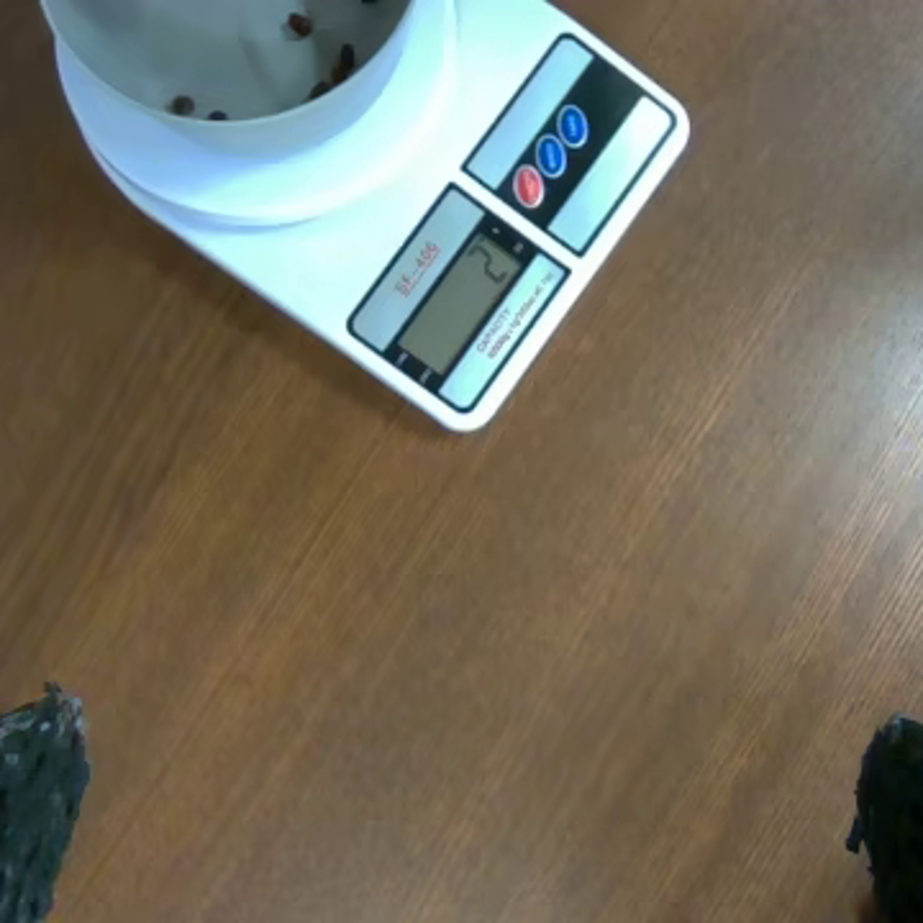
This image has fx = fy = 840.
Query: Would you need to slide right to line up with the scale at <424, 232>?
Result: nope
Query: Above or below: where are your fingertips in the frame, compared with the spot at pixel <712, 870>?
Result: above
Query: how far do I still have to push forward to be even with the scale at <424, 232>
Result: 0.241 meters
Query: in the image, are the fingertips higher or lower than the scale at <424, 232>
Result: lower
